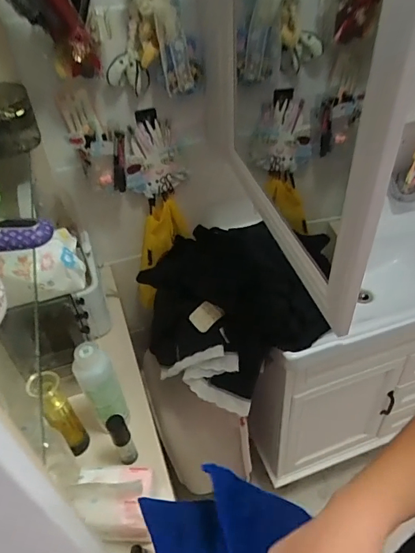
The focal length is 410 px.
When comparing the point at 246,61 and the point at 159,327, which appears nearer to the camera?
the point at 246,61

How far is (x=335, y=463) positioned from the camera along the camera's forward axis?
1.30 metres

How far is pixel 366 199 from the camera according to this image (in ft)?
1.35

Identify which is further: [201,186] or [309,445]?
[309,445]

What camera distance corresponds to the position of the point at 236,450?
1.13 m

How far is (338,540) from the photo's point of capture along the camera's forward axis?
0.34 meters

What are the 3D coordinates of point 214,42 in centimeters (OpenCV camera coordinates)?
(1.3, -45.1, 78.7)

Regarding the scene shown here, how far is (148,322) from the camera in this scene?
4.053 feet

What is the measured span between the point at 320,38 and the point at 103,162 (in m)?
0.50

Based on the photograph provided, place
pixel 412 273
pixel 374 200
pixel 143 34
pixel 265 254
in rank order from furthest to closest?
pixel 412 273 → pixel 265 254 → pixel 143 34 → pixel 374 200

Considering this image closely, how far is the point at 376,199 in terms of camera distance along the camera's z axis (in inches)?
15.86

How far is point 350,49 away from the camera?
806mm

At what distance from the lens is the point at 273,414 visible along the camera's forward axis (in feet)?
3.45

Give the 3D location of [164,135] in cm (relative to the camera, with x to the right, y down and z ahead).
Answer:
(-9.9, -32.3, 93.8)

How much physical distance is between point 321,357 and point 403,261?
18.15 inches

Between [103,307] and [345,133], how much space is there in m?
0.68

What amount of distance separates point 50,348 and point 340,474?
1032 millimetres

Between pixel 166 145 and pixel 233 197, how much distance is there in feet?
0.74

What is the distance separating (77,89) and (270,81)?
1.378 ft

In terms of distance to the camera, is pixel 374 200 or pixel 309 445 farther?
pixel 309 445

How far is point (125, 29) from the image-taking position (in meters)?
0.77

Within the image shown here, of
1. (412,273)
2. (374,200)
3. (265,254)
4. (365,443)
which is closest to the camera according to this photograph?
(374,200)

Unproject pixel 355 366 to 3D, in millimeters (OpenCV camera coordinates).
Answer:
(364, 221, 1004)
